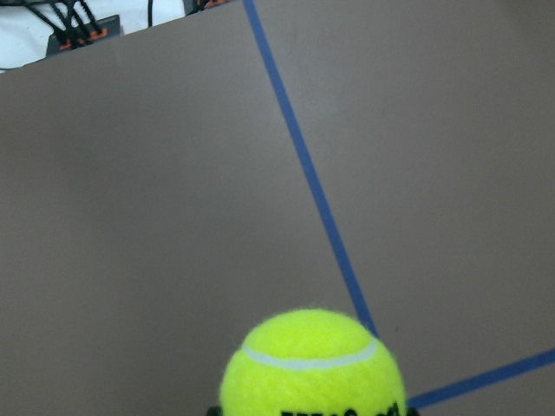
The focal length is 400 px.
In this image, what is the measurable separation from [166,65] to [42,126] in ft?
0.41

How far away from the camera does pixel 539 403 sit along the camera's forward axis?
0.961 feet

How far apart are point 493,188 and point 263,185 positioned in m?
0.19

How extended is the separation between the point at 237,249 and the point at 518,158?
25.2 centimetres

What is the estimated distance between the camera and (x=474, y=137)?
349 millimetres

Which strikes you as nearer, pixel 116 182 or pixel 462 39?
pixel 116 182

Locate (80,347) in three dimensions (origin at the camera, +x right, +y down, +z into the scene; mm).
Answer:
(-153, 109, 310)

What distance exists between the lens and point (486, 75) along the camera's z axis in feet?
1.20

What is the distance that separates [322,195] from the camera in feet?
1.11

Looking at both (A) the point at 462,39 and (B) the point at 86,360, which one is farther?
(A) the point at 462,39

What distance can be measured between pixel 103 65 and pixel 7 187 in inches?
5.50

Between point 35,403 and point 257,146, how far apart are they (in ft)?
0.87

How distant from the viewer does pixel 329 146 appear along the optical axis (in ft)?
1.15

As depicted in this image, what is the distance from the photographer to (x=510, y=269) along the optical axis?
31.9 cm

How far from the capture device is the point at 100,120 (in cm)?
35.9

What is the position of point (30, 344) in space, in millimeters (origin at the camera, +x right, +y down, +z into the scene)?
(-192, 107, 310)

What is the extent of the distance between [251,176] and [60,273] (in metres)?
0.17

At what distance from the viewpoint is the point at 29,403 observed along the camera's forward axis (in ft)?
0.98

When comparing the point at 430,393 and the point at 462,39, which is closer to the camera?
the point at 430,393

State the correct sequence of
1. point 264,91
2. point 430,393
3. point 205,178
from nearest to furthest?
point 430,393 < point 205,178 < point 264,91

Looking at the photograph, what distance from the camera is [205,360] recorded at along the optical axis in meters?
0.30

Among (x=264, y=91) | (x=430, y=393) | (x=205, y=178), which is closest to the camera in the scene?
(x=430, y=393)

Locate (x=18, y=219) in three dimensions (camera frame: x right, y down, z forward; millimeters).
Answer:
(-218, 11, 337)
